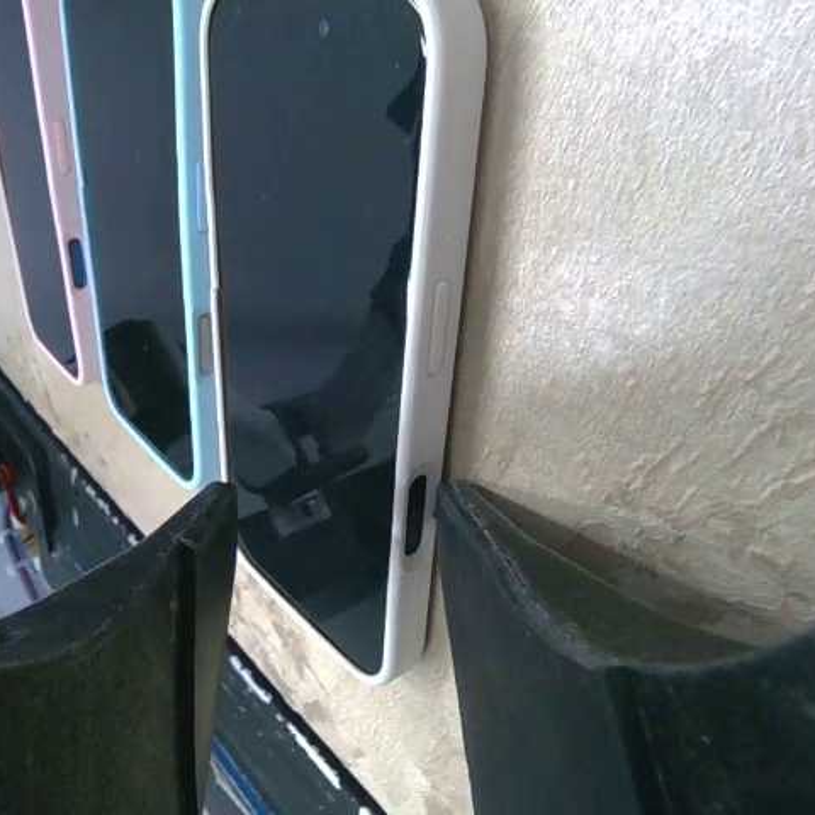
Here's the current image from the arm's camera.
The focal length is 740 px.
[INFO] fingers to the phone seen at (340, 77) forward along the gripper's pointing direction: 0.046 metres
